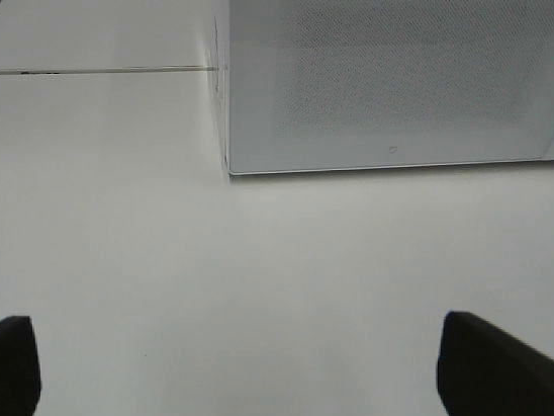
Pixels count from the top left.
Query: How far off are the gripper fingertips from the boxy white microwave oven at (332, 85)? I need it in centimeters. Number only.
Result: 35.4
